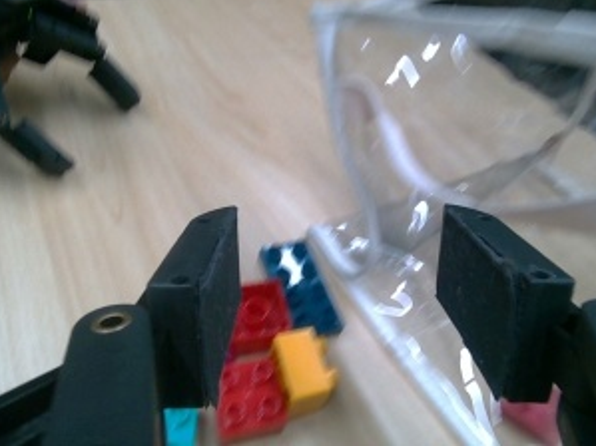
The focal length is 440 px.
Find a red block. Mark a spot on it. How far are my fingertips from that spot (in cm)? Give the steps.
Where the fingertips would meet: pixel (338, 232), depth ≈ 11.2 cm
Red block: pixel (254, 405), depth ≈ 19.7 cm
Ahead = object depth - fingertip depth = 19.7 - 11.2 = 8.5 cm
Right of the fingertips ≈ -3.2 cm
Down from the fingertips ≈ 8.4 cm
Total distance = √(ahead² + right² + down²) = √(8.5² + (-3.2)² + 8.4²) = 12.4 cm
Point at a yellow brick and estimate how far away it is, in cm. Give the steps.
Position in the image: (309, 379)
Opposite edges: (295, 330), (317, 409)
Span in pixels = √((317 - 295)² + (409 - 330)²) = 82 px
Physical span ≈ 3.9 cm
Depth = focal length · physical span / span in pixels = 440 · 3.9 / 82 = 20.9 cm
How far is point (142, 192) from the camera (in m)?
0.29
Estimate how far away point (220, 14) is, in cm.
49.2
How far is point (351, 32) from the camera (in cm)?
21.1
